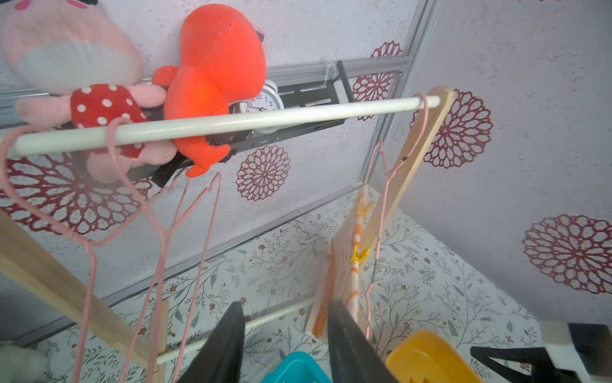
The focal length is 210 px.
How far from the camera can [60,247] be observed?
1.298ft

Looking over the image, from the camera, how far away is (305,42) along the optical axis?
43.3 centimetres

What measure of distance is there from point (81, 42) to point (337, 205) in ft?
2.226

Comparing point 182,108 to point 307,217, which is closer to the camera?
point 182,108

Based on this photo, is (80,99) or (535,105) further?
(535,105)

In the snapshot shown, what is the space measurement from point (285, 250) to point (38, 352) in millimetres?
507

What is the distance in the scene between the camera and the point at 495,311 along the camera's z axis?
54.2cm

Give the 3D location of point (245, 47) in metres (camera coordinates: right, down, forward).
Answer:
(-0.058, -0.169, 0.272)

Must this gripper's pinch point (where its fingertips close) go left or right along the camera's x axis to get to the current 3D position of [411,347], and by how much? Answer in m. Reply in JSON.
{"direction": "right", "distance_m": 0.258}

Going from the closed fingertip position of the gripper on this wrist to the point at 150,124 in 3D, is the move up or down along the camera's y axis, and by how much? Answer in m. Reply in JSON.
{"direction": "up", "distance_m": 0.094}

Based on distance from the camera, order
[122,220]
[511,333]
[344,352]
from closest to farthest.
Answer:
[344,352]
[122,220]
[511,333]

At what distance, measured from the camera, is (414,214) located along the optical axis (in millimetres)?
788

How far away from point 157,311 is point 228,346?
481mm

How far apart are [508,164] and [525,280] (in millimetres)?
292

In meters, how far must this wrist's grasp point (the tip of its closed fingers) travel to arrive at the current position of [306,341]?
0.439

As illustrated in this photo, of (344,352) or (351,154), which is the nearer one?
(344,352)

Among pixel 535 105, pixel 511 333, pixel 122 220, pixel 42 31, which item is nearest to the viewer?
pixel 42 31

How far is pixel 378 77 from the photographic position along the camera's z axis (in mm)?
600

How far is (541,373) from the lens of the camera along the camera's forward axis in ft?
0.876

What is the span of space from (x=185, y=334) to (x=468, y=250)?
31.59 inches

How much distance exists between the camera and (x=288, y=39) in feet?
1.353

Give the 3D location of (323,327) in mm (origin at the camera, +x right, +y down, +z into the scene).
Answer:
(71, 282, 468)

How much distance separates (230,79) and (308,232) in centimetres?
47.6

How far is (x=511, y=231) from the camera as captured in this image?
22.15 inches

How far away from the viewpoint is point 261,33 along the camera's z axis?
361 mm

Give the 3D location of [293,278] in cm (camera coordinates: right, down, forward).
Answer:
(0.5, 21.4, 55.2)

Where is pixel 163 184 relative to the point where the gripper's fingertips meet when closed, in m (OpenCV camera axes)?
(-0.172, -0.056, 0.193)
